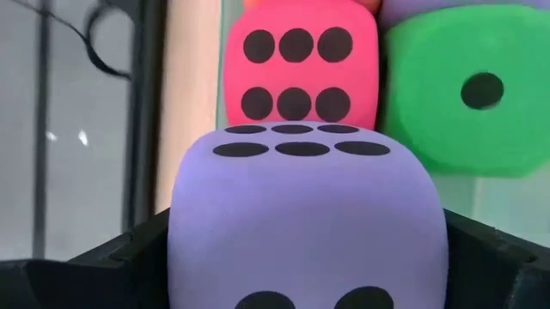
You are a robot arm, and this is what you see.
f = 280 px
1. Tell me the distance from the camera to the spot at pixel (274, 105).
10.5 centimetres
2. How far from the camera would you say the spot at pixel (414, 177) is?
7.2 centimetres
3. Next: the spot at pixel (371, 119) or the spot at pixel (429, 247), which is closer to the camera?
the spot at pixel (429, 247)
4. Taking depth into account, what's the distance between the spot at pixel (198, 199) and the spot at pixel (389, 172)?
4.8 centimetres
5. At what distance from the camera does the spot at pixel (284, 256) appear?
6.1 centimetres
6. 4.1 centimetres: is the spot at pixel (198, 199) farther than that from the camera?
yes
